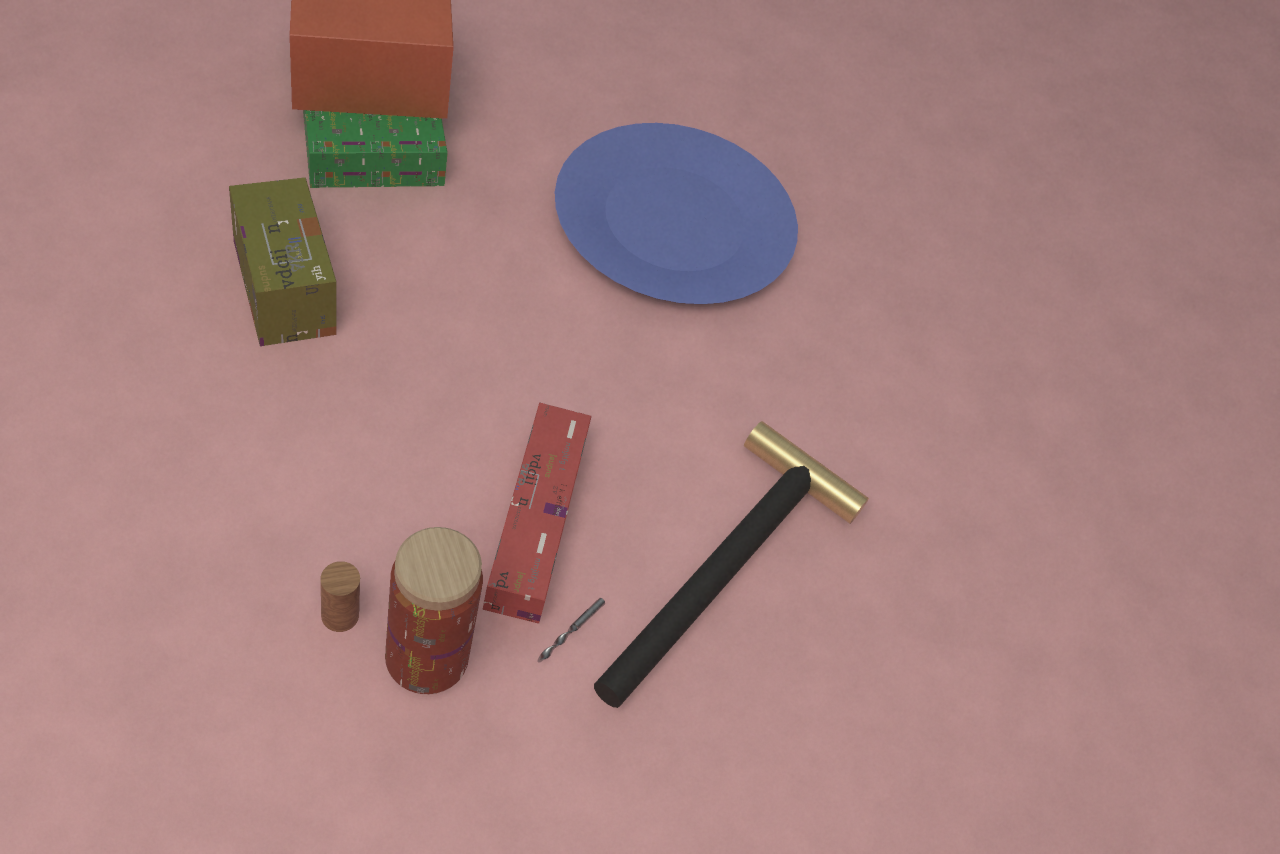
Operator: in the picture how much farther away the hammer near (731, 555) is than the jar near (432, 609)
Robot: 19.0 cm
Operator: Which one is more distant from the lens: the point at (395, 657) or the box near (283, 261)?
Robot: the box near (283, 261)
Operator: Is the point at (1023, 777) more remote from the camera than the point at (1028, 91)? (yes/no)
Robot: no
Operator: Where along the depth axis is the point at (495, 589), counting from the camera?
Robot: 97.5 cm
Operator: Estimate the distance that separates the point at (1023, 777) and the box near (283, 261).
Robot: 70.2 cm
